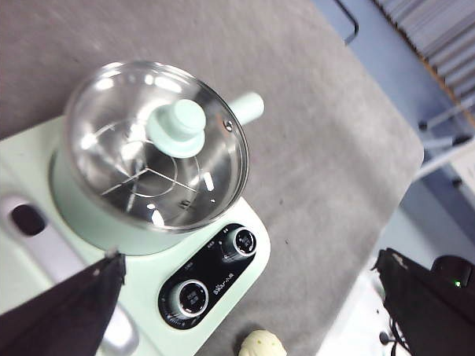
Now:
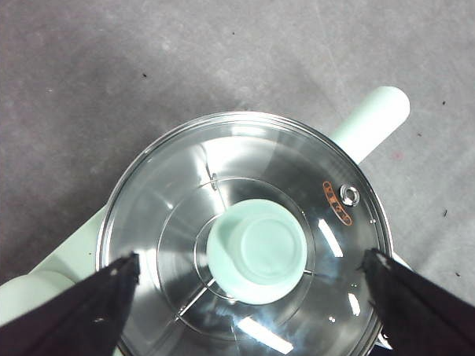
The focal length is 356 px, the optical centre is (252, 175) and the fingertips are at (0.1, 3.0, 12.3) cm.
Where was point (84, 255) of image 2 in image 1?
[17, 154]
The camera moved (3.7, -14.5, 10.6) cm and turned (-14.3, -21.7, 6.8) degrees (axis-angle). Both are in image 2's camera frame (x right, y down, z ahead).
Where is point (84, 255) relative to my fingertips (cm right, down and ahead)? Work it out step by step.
Same point in image 1: (17, 154)
Lens distortion: small
With the camera's turn undone = (17, 154) rotated by (14.3, 21.7, -6.8) degrees = (168, 89)
Disparity in y = 89 − 255 = -166 px
Pixels from centre = 89 − 175 = -86 px
Depth = (focal length × move down − pixels from centre × move ahead) / disparity = (356 × (-14.5) − (-86) × 10.6) / (-166) = (-5162 − (-911.6)) / (-166) = -4250.4 / (-166) = 25.6 cm
Right of the camera = (x − centre x) × depth / focal length = (84 − 252) × 25.6 / 356 = -12.1 cm
Down from the camera = (y − centre y) × depth / focal length = (255 − 175) × 25.6 / 356 = 5.8 cm
From the fingertips = (right, down, depth) − fingertips = (-12.1, 5.8, 25.6) − (0.1, 3.0, 12.3) = (-12.2, 2.8, 13.3) cm
Is that point where the fingertips would close? no
